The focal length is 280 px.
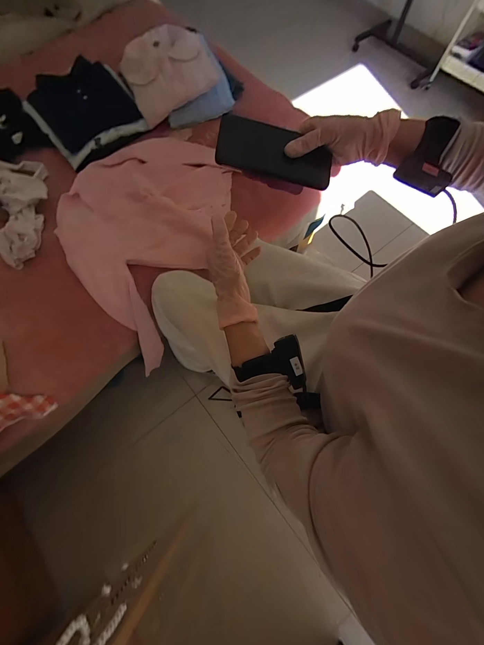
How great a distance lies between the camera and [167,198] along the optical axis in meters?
0.704

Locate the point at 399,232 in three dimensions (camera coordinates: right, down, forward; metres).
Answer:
(0.691, -0.394, 1.222)

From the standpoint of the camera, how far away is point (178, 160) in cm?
75.2

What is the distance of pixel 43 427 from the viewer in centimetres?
67.2

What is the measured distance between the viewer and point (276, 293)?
2.017ft

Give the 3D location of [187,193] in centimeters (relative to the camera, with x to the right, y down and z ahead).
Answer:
(-14.2, -33.9, 73.1)

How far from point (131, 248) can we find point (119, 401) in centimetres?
52.5

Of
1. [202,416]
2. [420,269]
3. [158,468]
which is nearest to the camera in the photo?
[420,269]

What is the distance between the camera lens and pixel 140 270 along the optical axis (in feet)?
2.199

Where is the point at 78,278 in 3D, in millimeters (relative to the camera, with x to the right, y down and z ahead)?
(-380, -103, 648)

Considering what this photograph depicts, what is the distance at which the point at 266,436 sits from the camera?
326 millimetres

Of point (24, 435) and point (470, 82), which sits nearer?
point (24, 435)

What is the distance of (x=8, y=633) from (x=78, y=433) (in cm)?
41.9

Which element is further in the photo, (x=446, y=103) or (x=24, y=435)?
(x=446, y=103)

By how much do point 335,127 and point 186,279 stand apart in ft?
1.304

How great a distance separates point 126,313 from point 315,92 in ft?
5.570

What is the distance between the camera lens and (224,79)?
814 millimetres

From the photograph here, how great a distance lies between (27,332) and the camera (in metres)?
0.605

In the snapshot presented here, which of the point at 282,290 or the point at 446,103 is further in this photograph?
the point at 446,103

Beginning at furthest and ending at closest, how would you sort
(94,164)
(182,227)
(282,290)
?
1. (94,164)
2. (182,227)
3. (282,290)

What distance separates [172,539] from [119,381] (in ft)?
1.573

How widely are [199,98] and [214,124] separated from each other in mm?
72

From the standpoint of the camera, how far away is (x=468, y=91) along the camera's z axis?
4.813 ft
